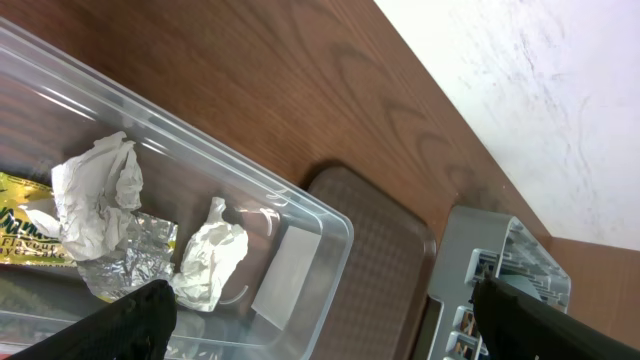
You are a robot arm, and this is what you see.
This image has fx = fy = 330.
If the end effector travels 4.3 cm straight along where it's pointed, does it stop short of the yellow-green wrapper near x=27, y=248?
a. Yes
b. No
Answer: a
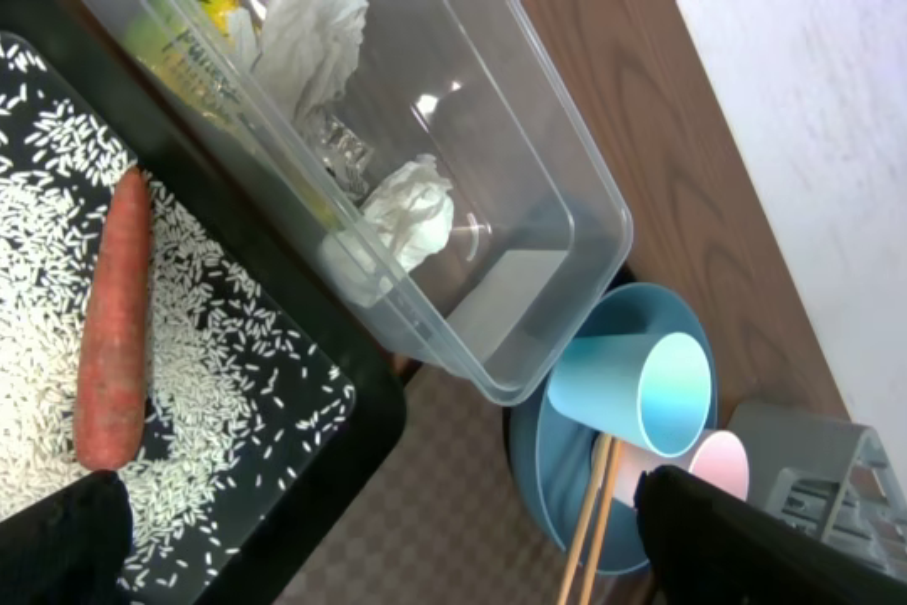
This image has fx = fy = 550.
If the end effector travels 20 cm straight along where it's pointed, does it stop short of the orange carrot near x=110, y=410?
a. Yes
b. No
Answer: b
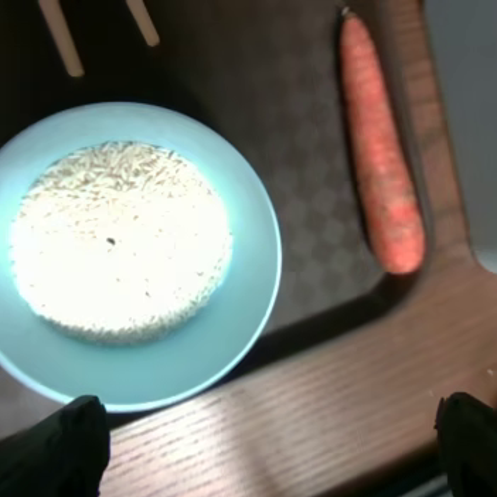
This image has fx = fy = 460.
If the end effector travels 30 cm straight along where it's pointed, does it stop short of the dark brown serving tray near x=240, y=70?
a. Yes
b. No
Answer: b
